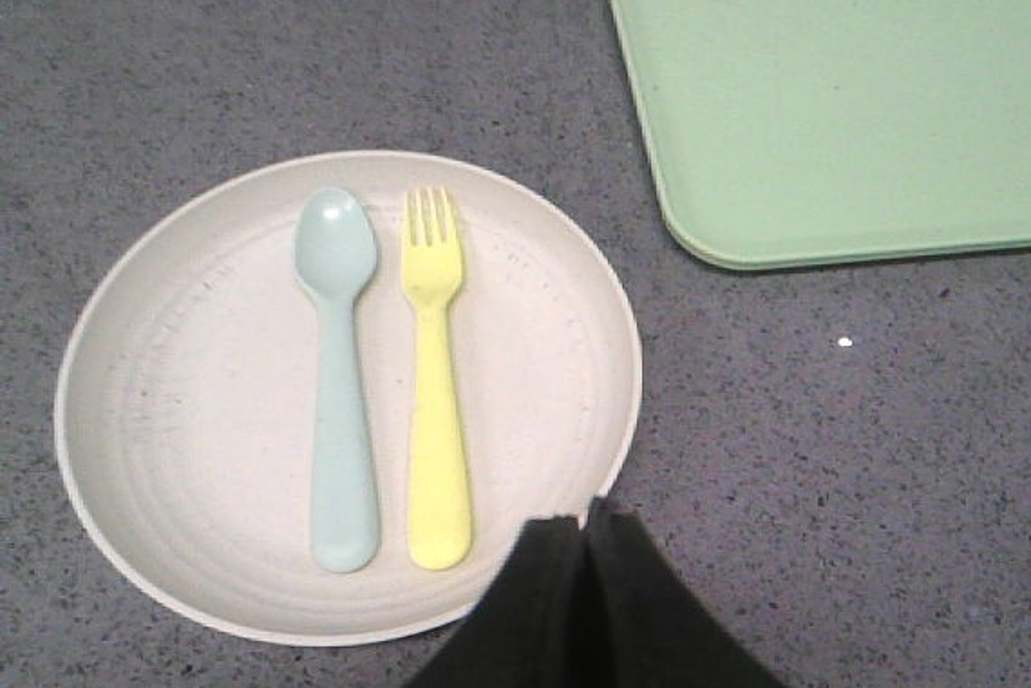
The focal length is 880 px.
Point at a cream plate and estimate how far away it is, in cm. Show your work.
Location: (187, 373)
Edges: (125, 573), (559, 212)
Size in the image = √((559 - 125)² + (573 - 212)²) = 565 px
True size ≈ 19.9 cm
Distance = focal length · true size / size in the image = 880 · 19.9 / 565 = 31.0 cm
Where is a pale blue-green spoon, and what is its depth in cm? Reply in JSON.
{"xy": [335, 250], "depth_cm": 35.7}
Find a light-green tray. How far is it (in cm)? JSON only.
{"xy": [834, 118], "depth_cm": 42.5}
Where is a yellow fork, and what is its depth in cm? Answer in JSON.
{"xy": [440, 525], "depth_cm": 30.3}
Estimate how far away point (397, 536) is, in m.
0.31
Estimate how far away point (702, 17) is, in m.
0.46
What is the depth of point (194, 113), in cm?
40.3
